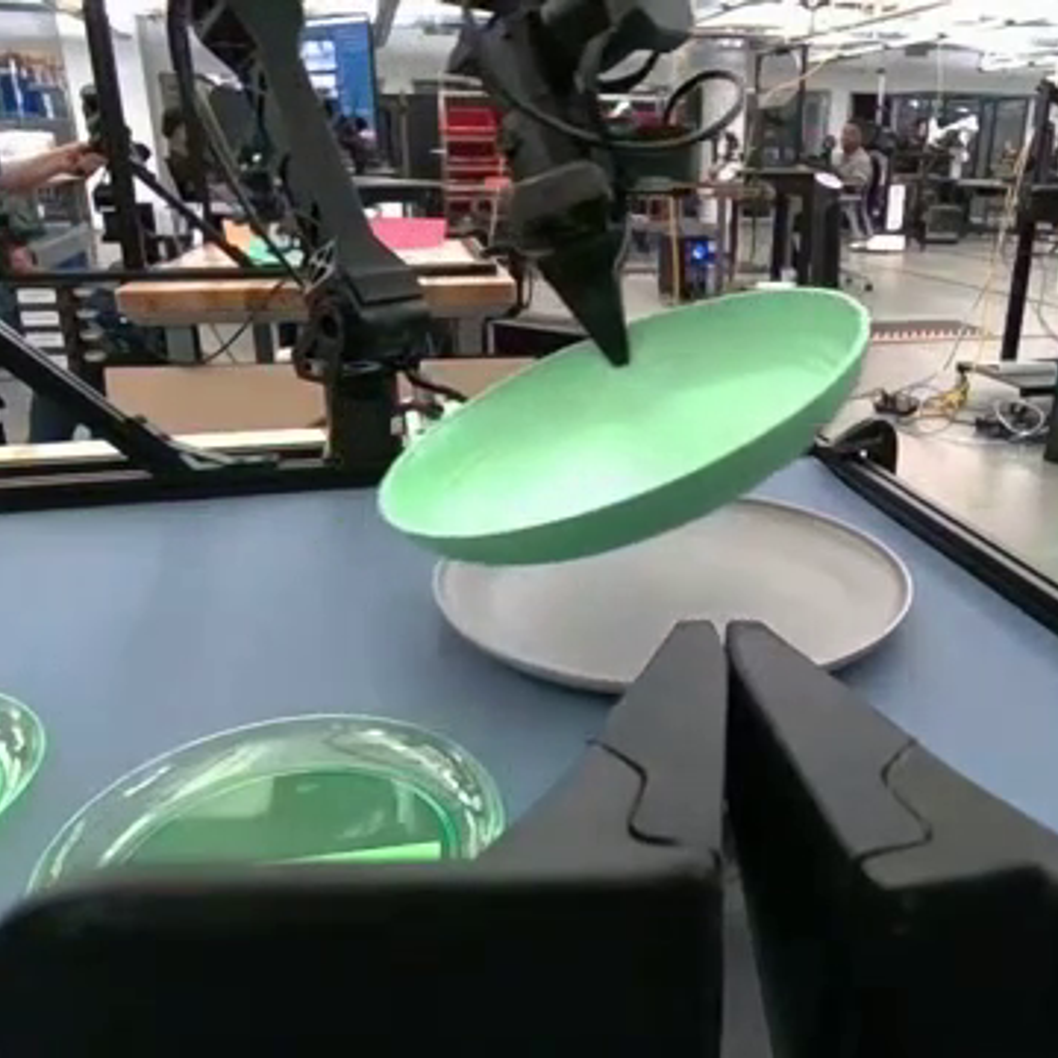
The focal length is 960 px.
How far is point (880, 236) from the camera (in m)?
5.22
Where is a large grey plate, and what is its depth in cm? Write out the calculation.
Position in the image: (686, 598)
Edges: (447, 622), (909, 571)
Span in pixels = √((909 − 447)² + (622 − 571)²) = 465 px
Real span ≈ 25.2 cm
Depth = focal length × real span ÷ span in pixels = 960 × 25.2 ÷ 465 = 52.0 cm
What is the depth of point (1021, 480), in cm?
363.0
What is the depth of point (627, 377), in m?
0.56
